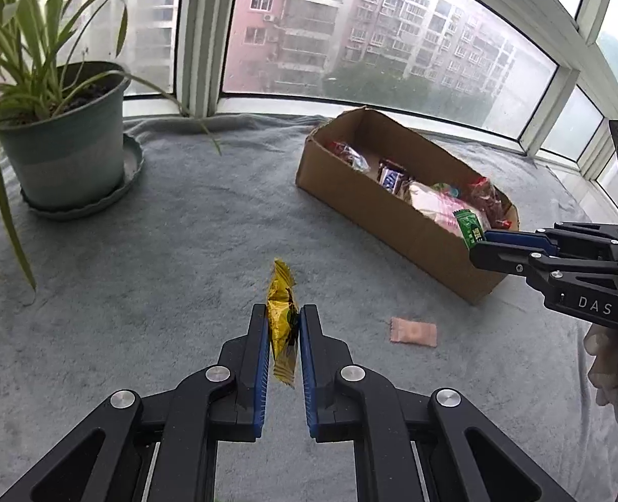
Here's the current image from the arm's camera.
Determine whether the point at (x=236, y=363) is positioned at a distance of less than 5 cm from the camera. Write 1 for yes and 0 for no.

0

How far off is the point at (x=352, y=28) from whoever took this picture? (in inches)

15.3 in

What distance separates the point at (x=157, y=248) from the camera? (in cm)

25.0 cm

